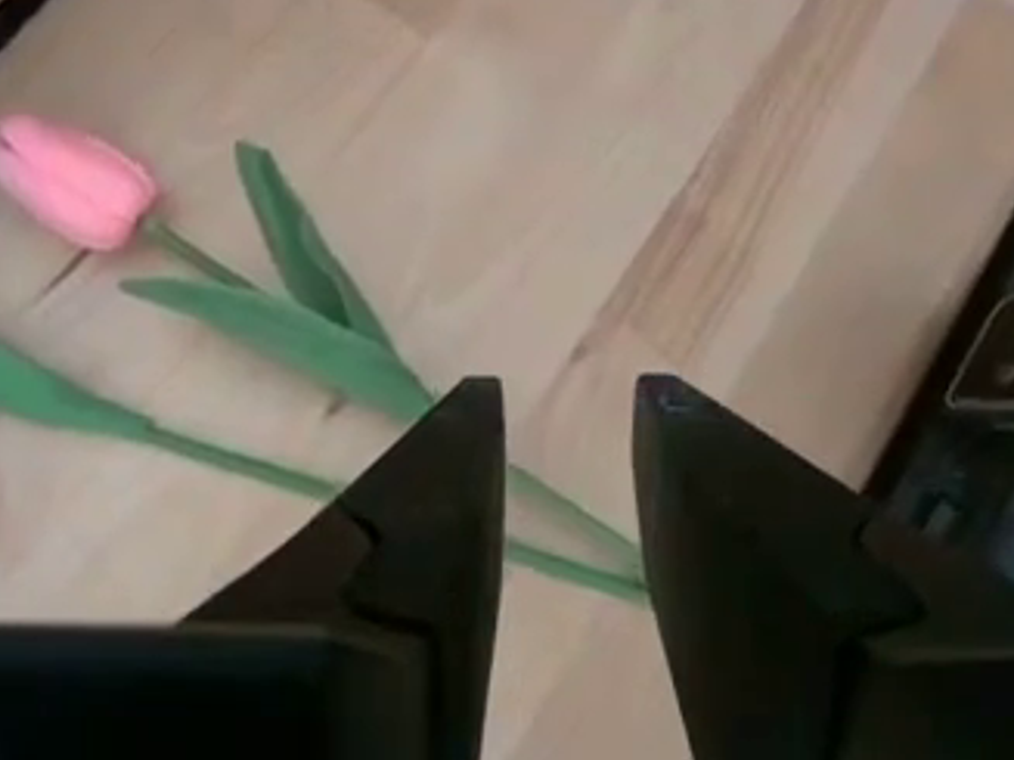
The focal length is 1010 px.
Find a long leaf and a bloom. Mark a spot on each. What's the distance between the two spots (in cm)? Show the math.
Long leaf: pixel (314, 274), depth ~ 30.9 cm
Bloom: pixel (79, 184), depth ~ 28.0 cm
Offset in the image plane ~ 6.8 cm
Depth offset = 30.9 - 28.0 = 2.9 cm
Total distance = sqrt(offset in the image plane**2 + depth offset**2) = sqrt(6.8**2 + 2.9**2) = 7.4 cm
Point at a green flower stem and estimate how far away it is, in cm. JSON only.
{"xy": [156, 231], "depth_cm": 30.4}
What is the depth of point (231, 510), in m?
0.29
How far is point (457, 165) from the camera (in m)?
0.33
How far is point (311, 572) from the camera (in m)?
0.06
